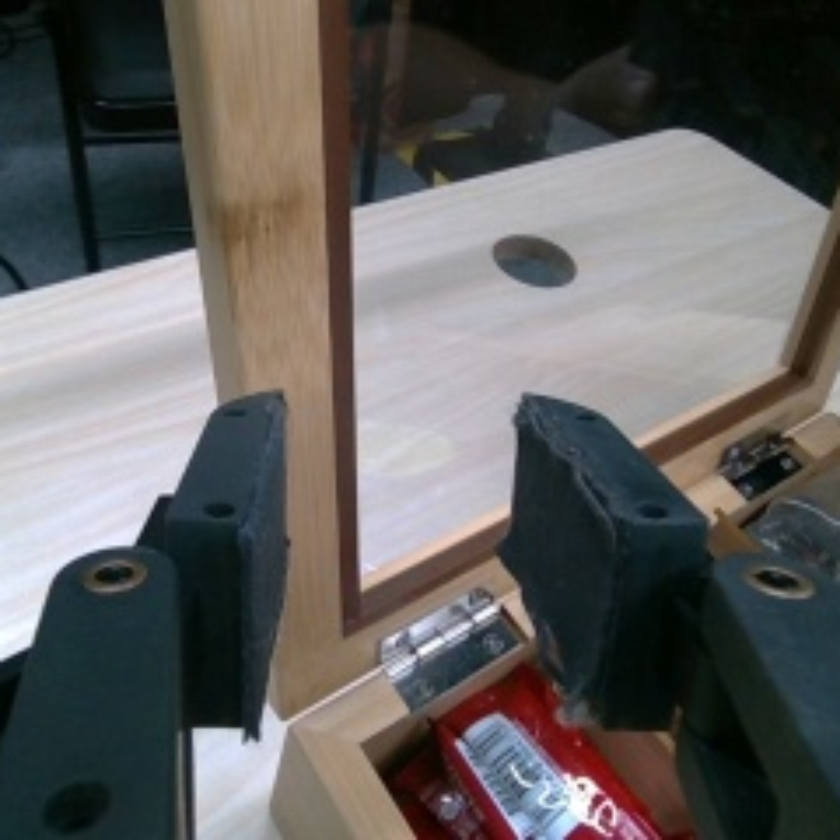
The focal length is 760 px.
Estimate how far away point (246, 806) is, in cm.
23.1
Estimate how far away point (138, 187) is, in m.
1.510
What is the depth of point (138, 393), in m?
0.337
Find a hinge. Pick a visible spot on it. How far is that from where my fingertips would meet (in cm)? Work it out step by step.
Where the fingertips would meet: at (404, 470), depth ≈ 11.4 cm
Hinge: at (435, 656), depth ≈ 19.2 cm
Forward = object depth − fingertip depth = 19.2 − 11.4 = 7.8 cm
Right of the fingertips ≈ 1.5 cm
Down from the fingertips ≈ 5.2 cm
Distance = √(forward² + right² + down²) = √(7.8² + 1.5² + 5.2²) = 9.5 cm
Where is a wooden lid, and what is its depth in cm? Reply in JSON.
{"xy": [386, 327], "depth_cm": 15.0}
